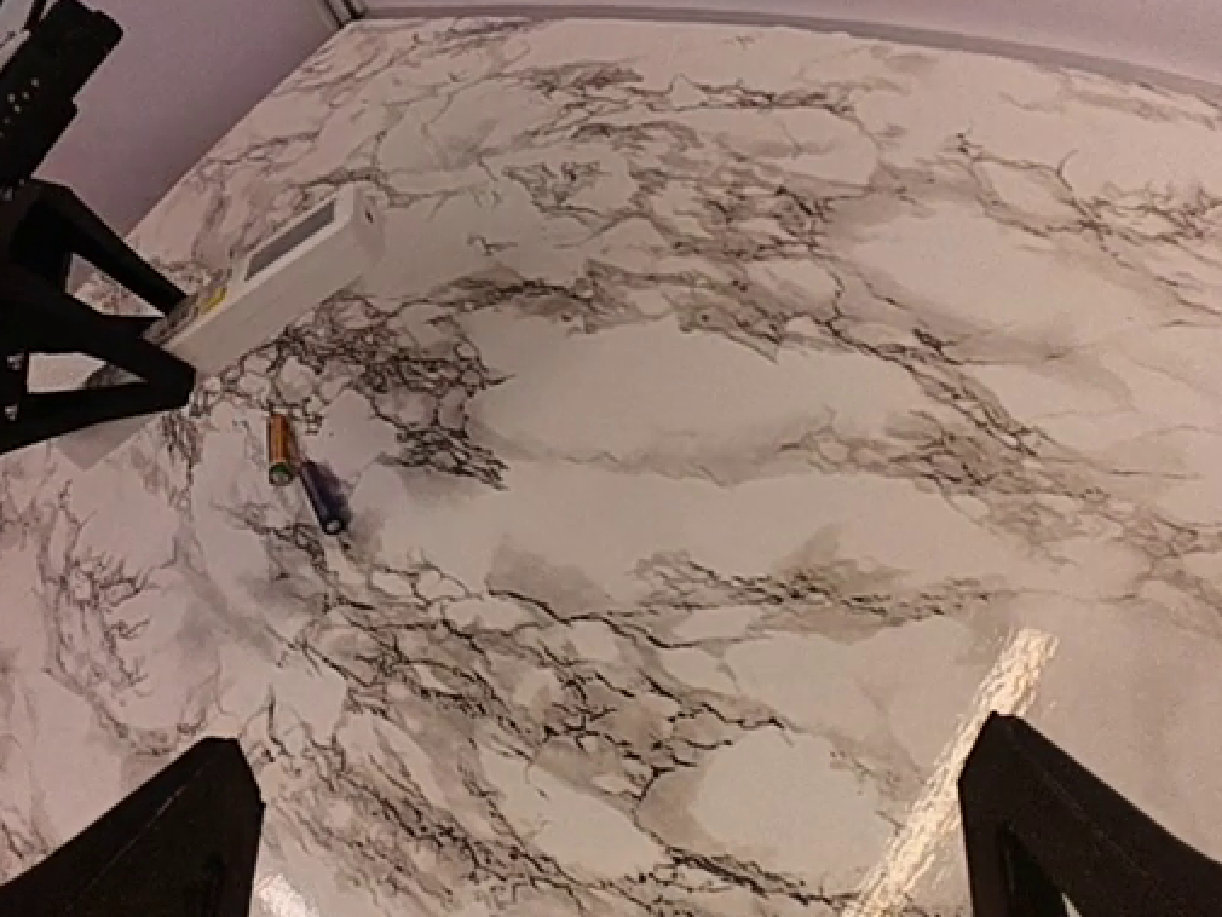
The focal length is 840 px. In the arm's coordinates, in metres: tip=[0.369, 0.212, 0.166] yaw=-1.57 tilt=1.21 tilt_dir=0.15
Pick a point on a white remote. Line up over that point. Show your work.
White remote: pixel (306, 264)
Going straight down, the gripper lands at: (797, 883)
Gap right in the picture ≈ -0.110 m
Gap up in the picture ≈ 0.167 m
Picture right, in the arm's axes = (cos(yaw), sin(yaw)) = (cos(-1.57), sin(-1.57)) = (0.001, -1.000)
Picture up, in the arm's axes = (-sin(yaw), cos(yaw)) = (1.000, 0.001)
Move = gap right × picture right + gap up × picture up = -0.110 × (0.001, -1.000) + 0.167 × (1.000, 0.001) = (0.167, 0.110) m
Goal = tip + move = (0.369, 0.212) + (0.167, 0.110) = (0.536, 0.322) m
Distance to move = √(0.167² + 0.110²) = 0.200 m
Lined up before moving (within 0.02 m)? 0.200 ≥ 0.02, so no
